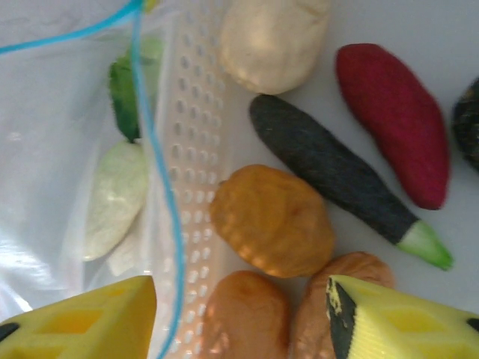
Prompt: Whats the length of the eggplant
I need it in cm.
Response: 16.6

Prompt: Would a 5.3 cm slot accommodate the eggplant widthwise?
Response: yes

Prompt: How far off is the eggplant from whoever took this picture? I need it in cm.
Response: 18.3

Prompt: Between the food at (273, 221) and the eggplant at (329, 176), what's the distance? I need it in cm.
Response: 4.6

